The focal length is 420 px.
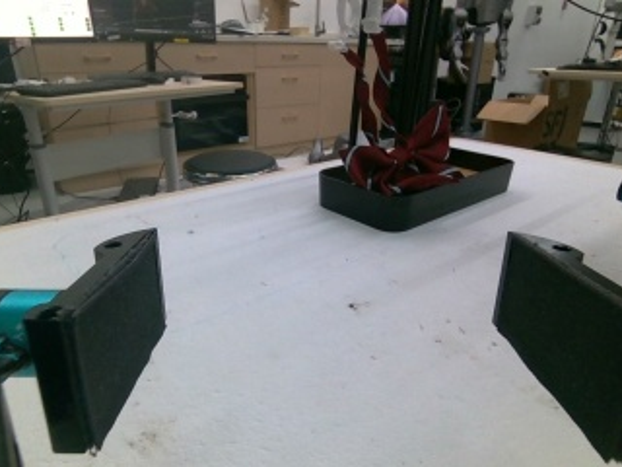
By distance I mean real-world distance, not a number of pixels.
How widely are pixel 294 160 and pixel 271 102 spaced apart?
43.9cm

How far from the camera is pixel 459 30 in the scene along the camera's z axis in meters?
3.503

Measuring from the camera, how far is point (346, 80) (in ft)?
10.886

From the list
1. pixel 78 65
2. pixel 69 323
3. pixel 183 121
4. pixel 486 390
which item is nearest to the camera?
pixel 69 323

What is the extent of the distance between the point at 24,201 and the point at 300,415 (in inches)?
98.18

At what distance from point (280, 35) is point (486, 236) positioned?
112.93 inches

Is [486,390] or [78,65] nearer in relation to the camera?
[486,390]

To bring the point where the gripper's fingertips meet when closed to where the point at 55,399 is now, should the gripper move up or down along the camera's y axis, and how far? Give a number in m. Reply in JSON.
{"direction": "down", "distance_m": 0.020}

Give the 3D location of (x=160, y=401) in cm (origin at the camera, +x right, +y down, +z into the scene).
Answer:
(-6.1, 6.8, 16.7)

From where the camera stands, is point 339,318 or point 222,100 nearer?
point 339,318

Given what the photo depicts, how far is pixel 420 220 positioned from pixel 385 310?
0.134m

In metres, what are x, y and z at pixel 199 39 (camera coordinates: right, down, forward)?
(-0.491, -0.850, 1.812)

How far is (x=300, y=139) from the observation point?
321.1 cm

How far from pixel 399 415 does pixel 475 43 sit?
3901 mm

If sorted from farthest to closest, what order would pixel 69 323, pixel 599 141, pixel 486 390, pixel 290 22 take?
pixel 599 141, pixel 290 22, pixel 486 390, pixel 69 323

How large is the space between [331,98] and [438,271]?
10.457 feet

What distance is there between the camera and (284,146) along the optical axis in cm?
314.8

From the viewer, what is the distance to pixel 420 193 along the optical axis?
0.335 meters

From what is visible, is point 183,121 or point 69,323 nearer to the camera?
point 69,323

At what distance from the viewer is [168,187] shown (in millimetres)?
2000

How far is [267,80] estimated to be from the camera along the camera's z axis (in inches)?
112.97

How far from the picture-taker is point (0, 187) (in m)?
2.134

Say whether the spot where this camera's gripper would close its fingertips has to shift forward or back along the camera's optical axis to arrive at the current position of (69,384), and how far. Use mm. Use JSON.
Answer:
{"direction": "back", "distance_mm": 51}

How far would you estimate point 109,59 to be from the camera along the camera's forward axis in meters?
2.175

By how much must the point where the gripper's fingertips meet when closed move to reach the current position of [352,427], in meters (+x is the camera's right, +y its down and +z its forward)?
(0.012, 0.067, 0.048)

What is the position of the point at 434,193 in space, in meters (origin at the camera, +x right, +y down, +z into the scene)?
(0.100, -0.032, 0.348)

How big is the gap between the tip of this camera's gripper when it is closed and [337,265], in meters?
0.170
